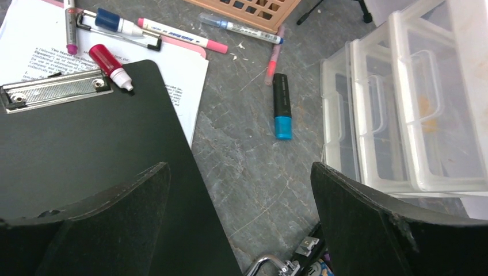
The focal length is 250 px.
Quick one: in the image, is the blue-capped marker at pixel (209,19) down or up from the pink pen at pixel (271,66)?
Up.
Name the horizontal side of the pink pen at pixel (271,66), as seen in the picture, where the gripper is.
Left.
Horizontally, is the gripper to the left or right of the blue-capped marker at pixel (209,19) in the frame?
Right.
